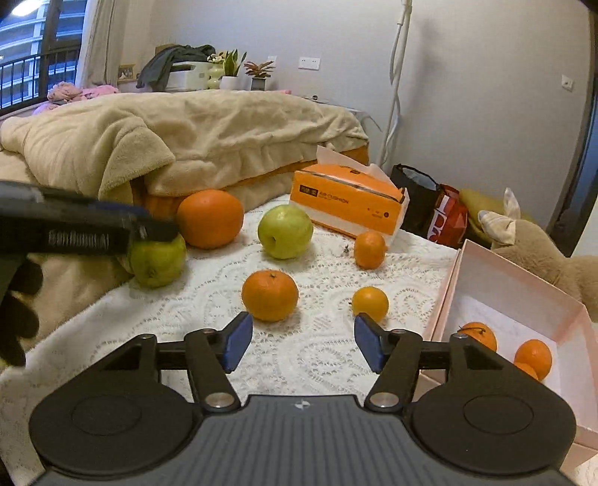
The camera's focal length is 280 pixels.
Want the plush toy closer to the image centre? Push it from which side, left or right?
Right.
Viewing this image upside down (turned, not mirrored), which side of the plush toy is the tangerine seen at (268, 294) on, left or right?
Right.
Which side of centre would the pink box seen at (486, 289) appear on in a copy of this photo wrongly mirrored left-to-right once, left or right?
Left.
